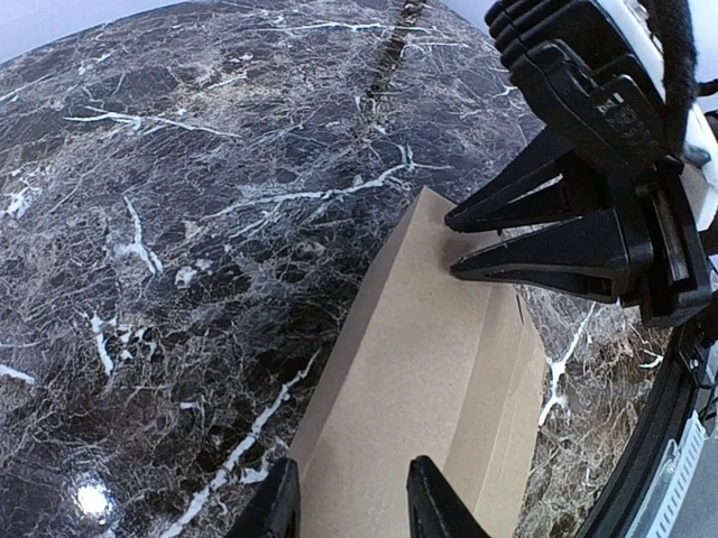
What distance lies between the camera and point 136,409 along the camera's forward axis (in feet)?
0.620

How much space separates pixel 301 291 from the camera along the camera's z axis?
0.251m

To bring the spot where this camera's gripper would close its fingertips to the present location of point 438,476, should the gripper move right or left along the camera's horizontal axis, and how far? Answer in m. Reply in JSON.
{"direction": "right", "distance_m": 0.018}

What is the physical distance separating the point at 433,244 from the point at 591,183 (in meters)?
0.080

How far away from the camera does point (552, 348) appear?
286 mm

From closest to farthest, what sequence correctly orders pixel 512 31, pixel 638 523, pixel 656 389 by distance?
pixel 512 31, pixel 638 523, pixel 656 389

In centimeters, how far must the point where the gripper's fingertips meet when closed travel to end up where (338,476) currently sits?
3.6

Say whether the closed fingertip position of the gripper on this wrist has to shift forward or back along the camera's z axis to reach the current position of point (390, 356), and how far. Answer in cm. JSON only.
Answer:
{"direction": "forward", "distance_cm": 5.7}

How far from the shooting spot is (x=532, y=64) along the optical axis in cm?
5.9

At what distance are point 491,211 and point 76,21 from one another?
0.502 metres

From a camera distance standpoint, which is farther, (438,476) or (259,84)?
(259,84)

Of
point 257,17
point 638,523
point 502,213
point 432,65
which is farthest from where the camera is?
point 432,65

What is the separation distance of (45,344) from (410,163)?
12.64 inches

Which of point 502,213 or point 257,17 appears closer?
point 502,213

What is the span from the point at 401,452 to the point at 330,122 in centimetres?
28.7

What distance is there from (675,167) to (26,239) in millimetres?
365

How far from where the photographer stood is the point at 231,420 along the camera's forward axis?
0.203m

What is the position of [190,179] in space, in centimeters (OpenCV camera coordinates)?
(-12.0, -6.8, 26.7)

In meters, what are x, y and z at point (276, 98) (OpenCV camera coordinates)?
(-0.068, -0.162, 0.332)

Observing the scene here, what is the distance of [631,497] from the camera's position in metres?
0.238

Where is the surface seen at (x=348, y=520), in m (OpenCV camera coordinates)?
(0.000, 0.087, 0.115)

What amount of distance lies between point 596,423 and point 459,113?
34.8cm

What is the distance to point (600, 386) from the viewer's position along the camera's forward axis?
283 millimetres

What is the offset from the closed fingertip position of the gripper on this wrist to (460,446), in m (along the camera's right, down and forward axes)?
(0.045, 0.021, 0.055)

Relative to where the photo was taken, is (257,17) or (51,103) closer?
(51,103)

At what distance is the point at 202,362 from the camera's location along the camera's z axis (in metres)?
0.213

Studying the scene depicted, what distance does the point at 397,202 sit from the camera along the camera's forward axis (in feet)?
1.017
